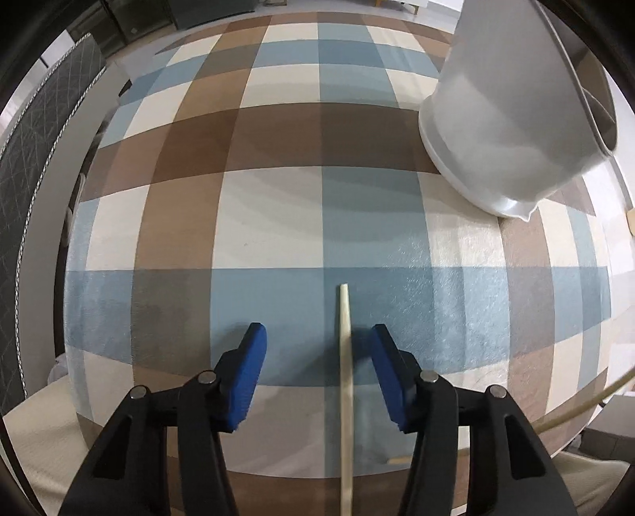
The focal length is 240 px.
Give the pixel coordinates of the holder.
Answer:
[516, 119]

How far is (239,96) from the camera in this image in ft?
0.52

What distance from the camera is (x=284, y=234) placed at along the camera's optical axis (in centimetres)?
13.4

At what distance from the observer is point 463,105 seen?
0.09m

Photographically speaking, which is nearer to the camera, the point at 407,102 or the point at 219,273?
the point at 219,273

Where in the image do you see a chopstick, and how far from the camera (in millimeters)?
(344, 377), 118 millimeters

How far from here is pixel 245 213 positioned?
137 millimetres

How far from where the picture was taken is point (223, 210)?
13.7 centimetres

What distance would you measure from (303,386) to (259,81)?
0.760 ft

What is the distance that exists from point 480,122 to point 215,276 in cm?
16.4

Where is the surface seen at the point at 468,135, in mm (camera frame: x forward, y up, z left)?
(96, 72, -80)

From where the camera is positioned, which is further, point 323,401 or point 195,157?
point 195,157

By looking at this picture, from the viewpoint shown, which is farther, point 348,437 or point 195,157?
point 195,157

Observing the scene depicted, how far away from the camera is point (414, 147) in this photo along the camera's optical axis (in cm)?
14.7

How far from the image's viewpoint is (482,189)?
116 millimetres

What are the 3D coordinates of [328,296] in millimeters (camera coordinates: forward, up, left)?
(128, -13, -6)

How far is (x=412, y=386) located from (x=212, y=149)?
0.588 feet

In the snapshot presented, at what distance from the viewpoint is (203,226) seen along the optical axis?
0.14 meters

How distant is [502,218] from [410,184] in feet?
0.25

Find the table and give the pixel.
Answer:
[278, 179]
